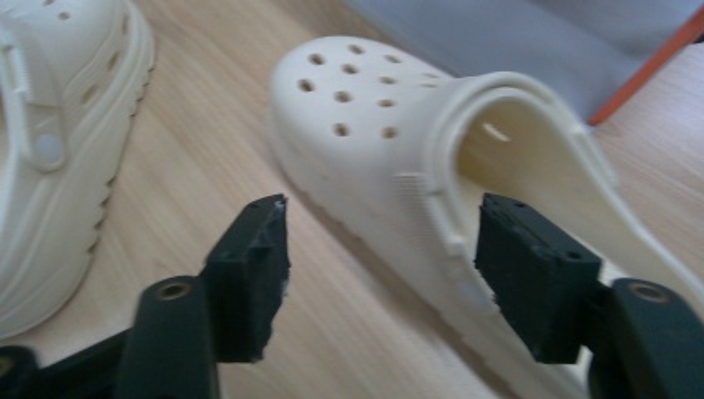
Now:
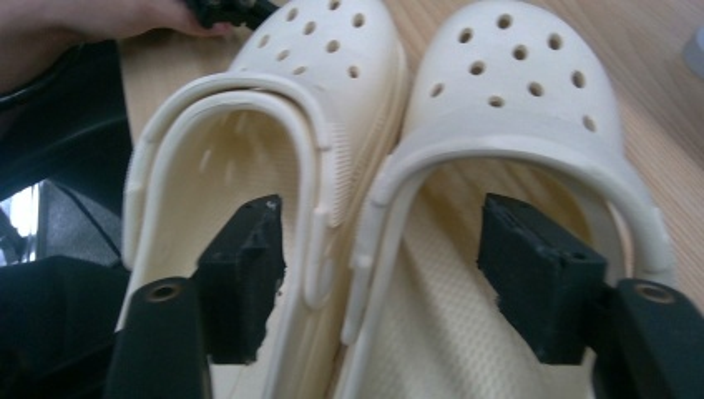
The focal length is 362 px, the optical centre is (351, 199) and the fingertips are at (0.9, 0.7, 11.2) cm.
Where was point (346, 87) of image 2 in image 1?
[53, 26]
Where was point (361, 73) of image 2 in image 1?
[72, 17]
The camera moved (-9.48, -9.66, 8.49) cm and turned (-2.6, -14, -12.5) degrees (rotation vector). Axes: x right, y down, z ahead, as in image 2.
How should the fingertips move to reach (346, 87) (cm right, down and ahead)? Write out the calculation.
In image 1: (53, 26)
Lens distortion: small
Without the rotation = (53, 26) rotated by (2.6, 14, 12.5) degrees = (212, -14)
Disparity in x = 212 − 346 = -134 px
Pixels from centre = 212 − 351 = -139 px
Depth = (focal length × move right − pixels from centre × move ahead) / disparity = (362 × (-9.48) − (-139) × 8.49) / (-134) = (-3431.76 − (-1180.11)) / (-134) = -2251.65 / (-134) = 16.8 cm
Right of the camera = (x − centre x) × depth / focal length = (346 − 351) × 16.8 / 362 = -0.2 cm
Down from the camera = (y − centre y) × depth / focal length = (87 − 199) × 16.8 / 362 = -5.2 cm
Offset = (right, down, depth) − fingertips = (-0.2, -5.2, 16.8) − (0.9, 0.7, 11.2) = (-1.1, -5.9, 5.6) cm
Between the fingers? no
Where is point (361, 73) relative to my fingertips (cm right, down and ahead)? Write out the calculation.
In image 1: (72, 17)
Lens distortion: small
Without the rotation = (72, 17) rotated by (2.6, 14, 12.5) degrees = (228, -21)
Disparity in x = 228 − 361 = -133 px
Pixels from centre = 228 − 351 = -123 px
Depth = (focal length × move right − pixels from centre × move ahead) / disparity = (362 × (-9.48) − (-123) × 8.49) / (-133) = (-3431.76 − (-1044.27)) / (-133) = -2387.49 / (-133) = 18.0 cm
Right of the camera = (x − centre x) × depth / focal length = (361 − 351) × 18.0 / 362 = 0.5 cm
Down from the camera = (y − centre y) × depth / focal length = (73 − 199) × 18.0 / 362 = -6.3 cm
Offset = (right, down, depth) − fingertips = (0.5, -6.3, 18.0) − (0.9, 0.7, 11.2) = (-0.4, -7.0, 6.8) cm
Between the fingers? no
